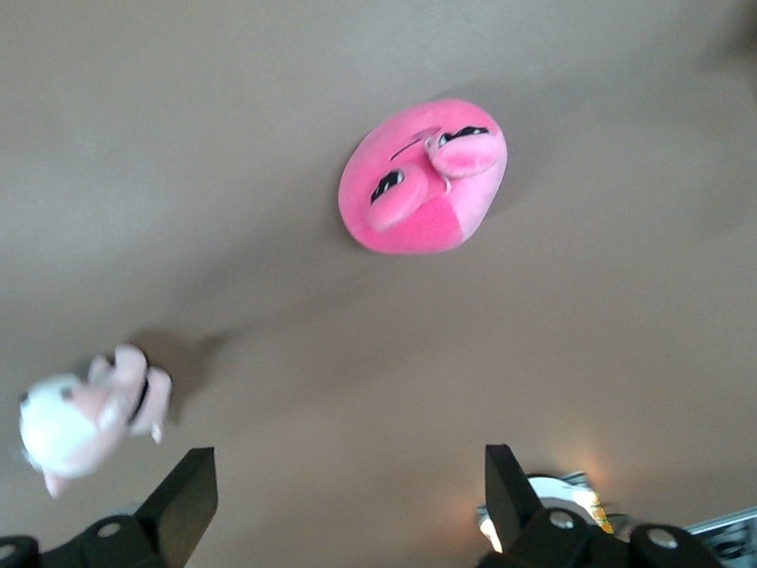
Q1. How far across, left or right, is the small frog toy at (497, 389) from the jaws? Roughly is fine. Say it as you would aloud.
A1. small frog toy not found

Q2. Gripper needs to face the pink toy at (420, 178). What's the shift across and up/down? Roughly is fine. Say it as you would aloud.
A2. five centimetres to the right, twelve centimetres up

